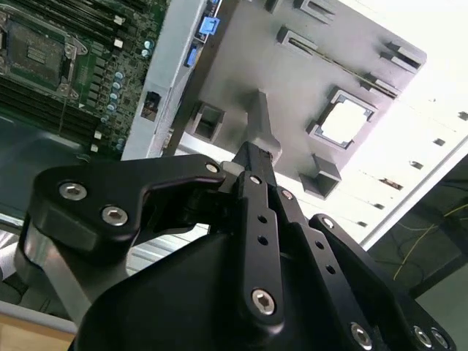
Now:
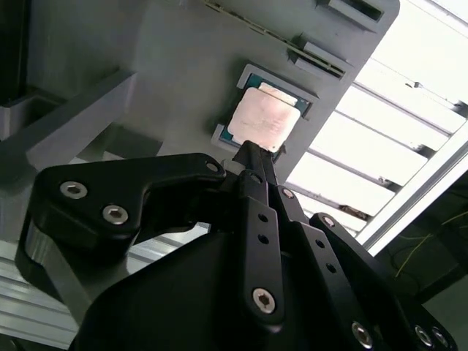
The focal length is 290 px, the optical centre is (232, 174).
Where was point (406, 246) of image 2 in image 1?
[412, 236]
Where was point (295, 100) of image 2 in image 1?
[364, 110]
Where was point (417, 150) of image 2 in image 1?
[434, 141]
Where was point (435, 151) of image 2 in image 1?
[445, 142]
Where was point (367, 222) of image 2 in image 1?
[399, 191]
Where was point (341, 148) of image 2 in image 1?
[385, 140]
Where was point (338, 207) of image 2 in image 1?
[379, 180]
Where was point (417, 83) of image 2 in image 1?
[435, 100]
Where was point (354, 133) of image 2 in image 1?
[395, 130]
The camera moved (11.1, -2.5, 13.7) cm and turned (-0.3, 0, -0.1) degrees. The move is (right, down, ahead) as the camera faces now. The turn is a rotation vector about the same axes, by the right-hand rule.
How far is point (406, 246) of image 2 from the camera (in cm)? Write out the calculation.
Match in image 1: (412, 236)
Lens distortion: small
Corrected for the turn = (412, 236) rotated by (0.3, 0, 0.1) degrees = (412, 235)
Disparity in y = 235 - 246 = -11 px
Pixels from centre = 235 - 174 = 61 px
Depth = (focal length * move down - pixels from centre * move ahead) / disparity = (290 * (-2.5) - 61 * 13.7) / (-11) = (-725 - 835.7) / (-11) = -1560.7 / (-11) = 141.9 cm
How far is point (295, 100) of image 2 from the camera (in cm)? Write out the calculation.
Match in image 1: (364, 110)
Lens distortion: small
Corrected for the turn = (364, 110) rotated by (0.3, 0, 0.1) degrees = (364, 109)
Disparity in x = 364 - 295 = 69 px
Pixels from centre = 364 - 232 = 132 px
Depth = (focal length * move right - pixels from centre * move ahead) / disparity = (290 * 11.1 - 132 * 13.7) / 69 = (3219 - 1808.4) / 69 = 1410.6 / 69 = 20.4 cm
